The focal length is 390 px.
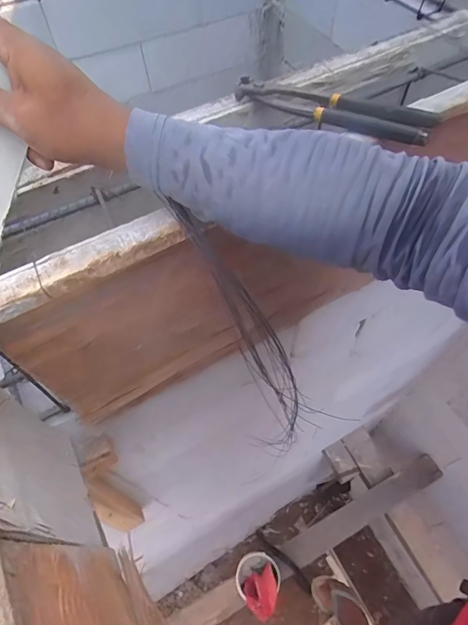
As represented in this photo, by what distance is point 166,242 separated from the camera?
1.128 feet

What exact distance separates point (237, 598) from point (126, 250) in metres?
2.040

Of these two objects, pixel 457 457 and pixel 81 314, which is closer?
pixel 81 314

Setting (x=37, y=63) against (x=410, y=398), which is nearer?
(x=37, y=63)

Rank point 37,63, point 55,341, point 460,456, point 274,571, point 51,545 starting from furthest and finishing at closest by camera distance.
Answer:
point 460,456 > point 274,571 > point 55,341 > point 51,545 > point 37,63

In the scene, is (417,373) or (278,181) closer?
(278,181)

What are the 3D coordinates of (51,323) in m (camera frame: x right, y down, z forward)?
(-0.176, 0.011, 0.380)

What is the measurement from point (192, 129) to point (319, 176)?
0.102 m

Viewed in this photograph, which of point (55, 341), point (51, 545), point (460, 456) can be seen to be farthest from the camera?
point (460, 456)

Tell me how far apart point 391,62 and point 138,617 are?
71.3 centimetres

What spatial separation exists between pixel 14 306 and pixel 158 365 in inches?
9.34

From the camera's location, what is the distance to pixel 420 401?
1941 mm

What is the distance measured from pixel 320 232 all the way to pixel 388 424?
2343mm

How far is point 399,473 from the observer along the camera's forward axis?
7.015ft

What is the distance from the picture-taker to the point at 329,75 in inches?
18.93

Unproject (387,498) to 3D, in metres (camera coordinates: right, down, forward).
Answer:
(0.810, 0.982, 2.075)

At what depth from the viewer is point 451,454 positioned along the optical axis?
1973 mm

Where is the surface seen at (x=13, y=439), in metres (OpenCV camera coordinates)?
(-0.209, 0.120, 0.372)

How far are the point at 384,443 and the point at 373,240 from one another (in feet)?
7.393

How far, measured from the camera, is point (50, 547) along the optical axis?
0.339 metres

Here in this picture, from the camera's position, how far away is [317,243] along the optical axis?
0.325m

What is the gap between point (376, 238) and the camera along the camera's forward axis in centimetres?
30.9

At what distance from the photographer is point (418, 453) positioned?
216.7cm
